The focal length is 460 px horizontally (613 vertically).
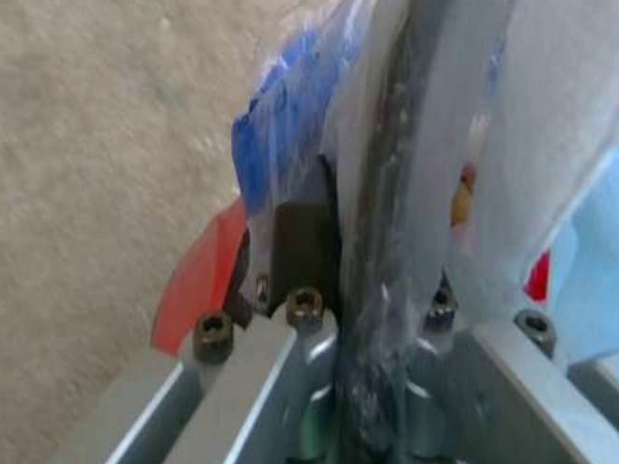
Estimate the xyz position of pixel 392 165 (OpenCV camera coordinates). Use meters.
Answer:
(0.016, -0.010, 0.088)

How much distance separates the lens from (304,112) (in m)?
0.132

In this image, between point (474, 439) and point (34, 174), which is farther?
point (34, 174)

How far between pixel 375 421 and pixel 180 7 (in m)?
0.499

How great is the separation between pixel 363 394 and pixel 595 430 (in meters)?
0.040

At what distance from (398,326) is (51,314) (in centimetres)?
35.2

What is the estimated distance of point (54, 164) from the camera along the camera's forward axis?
39.3 centimetres

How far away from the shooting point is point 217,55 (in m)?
0.521

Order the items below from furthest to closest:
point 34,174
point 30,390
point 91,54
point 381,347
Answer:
point 91,54, point 34,174, point 30,390, point 381,347

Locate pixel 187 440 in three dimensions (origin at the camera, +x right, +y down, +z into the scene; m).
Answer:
(-0.018, 0.023, 0.067)

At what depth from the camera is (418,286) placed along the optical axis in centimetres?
9.4

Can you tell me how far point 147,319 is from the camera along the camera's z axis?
0.401 m

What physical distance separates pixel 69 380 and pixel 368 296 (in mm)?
341

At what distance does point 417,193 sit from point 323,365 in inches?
1.23

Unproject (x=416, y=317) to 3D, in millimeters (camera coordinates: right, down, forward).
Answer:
(22, 13, 95)

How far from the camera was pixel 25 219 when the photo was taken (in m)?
0.371

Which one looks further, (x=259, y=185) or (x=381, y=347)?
(x=259, y=185)

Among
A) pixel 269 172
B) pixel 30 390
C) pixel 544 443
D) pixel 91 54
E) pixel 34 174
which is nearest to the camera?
pixel 544 443

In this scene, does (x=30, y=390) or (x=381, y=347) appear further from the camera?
(x=30, y=390)

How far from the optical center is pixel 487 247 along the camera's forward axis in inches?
4.23

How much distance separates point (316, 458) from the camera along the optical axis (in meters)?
0.098

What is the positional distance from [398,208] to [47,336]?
355 millimetres

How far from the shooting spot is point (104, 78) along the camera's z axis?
440mm
